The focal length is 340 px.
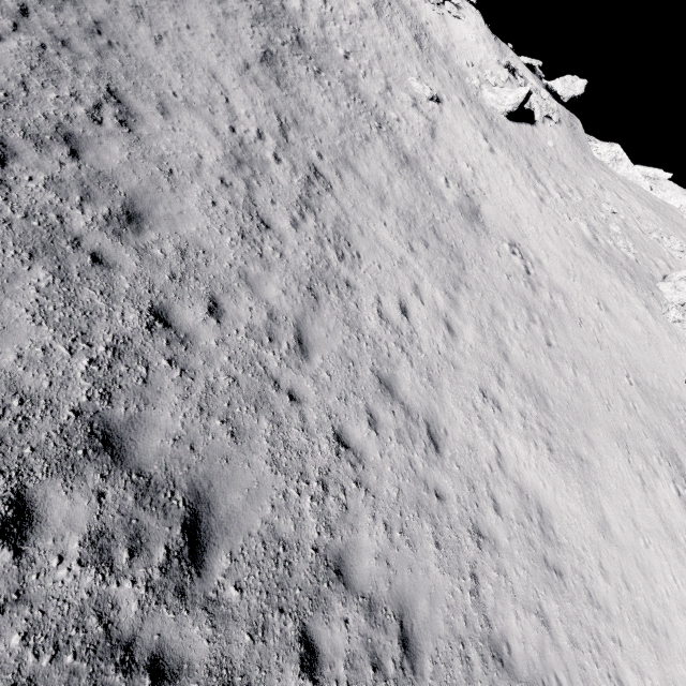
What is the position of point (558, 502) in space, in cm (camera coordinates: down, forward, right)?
(467, 1006, 634)

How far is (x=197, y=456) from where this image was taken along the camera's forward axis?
5258mm

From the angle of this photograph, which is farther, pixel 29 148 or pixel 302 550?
pixel 29 148

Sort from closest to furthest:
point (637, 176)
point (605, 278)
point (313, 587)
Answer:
point (313, 587)
point (605, 278)
point (637, 176)

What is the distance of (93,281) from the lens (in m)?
5.54

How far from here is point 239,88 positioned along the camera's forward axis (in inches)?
444

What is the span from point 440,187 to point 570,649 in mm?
16766

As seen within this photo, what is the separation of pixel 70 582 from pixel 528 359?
538 inches

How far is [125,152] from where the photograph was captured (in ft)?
23.7

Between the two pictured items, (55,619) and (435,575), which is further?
(435,575)

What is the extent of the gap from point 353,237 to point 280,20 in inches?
482

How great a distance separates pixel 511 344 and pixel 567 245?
11.7 meters

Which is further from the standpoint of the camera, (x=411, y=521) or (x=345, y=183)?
(x=345, y=183)

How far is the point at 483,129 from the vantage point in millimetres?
24281

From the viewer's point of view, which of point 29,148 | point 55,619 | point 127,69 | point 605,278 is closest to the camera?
point 55,619

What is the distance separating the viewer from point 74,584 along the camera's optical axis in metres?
3.82

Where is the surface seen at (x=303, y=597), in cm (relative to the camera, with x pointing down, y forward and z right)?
(388, 523, -60)

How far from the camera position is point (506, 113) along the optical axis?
89.1 ft

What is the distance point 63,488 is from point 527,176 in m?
28.8

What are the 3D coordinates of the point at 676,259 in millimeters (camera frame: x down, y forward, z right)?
(-6740, 27828, 27089)

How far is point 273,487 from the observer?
18.9 ft

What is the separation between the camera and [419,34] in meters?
25.2

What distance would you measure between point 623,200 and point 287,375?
39.5 metres
